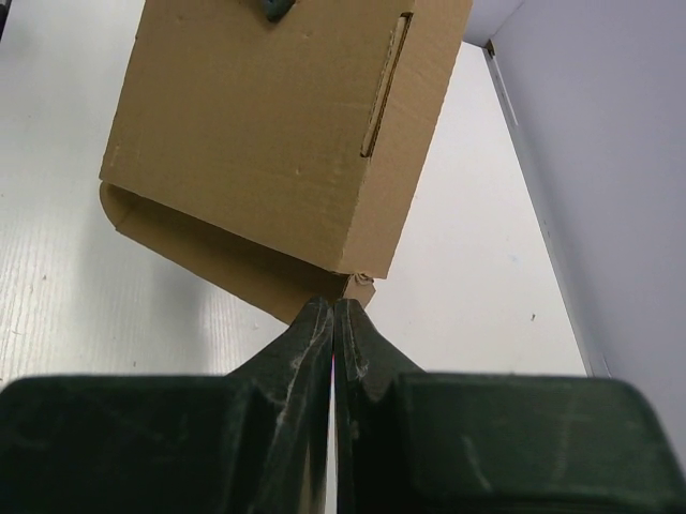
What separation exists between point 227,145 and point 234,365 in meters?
0.248

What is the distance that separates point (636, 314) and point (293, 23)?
597mm

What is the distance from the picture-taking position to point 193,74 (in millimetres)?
209

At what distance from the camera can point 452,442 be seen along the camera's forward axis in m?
0.030

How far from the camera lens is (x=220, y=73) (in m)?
0.196

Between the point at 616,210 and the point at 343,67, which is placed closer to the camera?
the point at 343,67

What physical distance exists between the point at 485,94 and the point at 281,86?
0.661m

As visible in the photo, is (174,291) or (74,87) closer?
(174,291)

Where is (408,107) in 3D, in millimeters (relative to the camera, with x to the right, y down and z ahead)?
(24, -51, 147)

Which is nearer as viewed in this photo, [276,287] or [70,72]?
[276,287]

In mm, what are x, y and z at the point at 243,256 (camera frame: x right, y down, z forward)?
(-48, 1, 212)

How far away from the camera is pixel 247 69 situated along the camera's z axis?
0.608 ft

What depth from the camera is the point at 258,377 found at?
0.076m

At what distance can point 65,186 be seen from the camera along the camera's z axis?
1.250ft

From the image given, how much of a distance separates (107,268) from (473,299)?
410 mm

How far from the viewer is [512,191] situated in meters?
0.655

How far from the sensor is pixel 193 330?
378 mm

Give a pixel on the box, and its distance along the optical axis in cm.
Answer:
(269, 119), 17.3 cm
